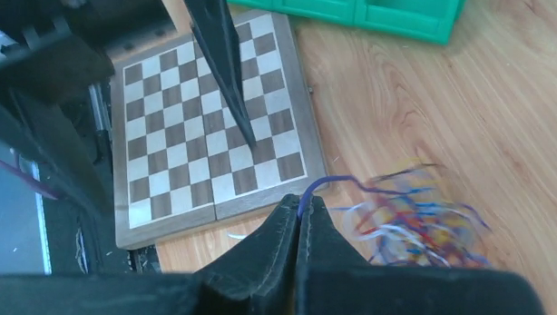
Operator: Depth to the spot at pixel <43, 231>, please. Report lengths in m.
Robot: about 0.588 m
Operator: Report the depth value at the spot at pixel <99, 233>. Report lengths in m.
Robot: about 0.555 m
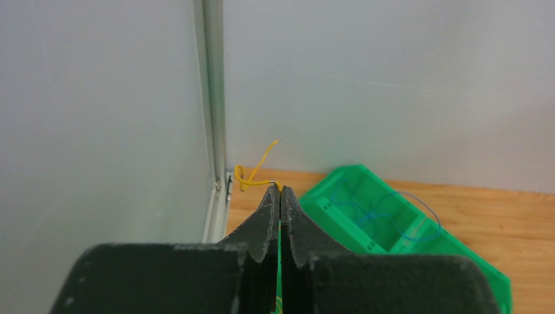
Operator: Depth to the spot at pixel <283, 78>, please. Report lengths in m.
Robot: about 0.423 m
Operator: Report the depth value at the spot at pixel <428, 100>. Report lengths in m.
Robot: about 0.452 m
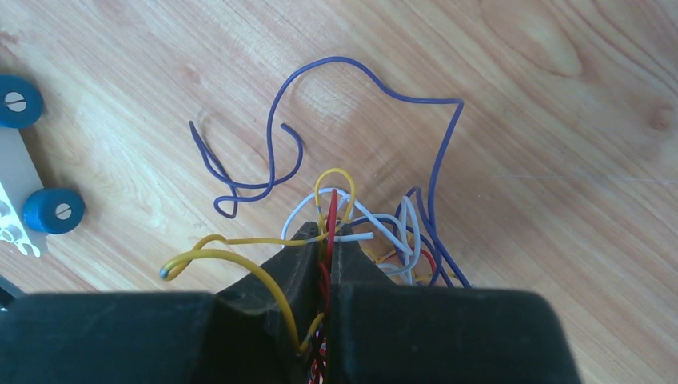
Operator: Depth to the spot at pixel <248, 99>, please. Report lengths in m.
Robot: about 0.154 m
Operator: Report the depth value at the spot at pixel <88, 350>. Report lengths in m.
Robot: about 0.031 m
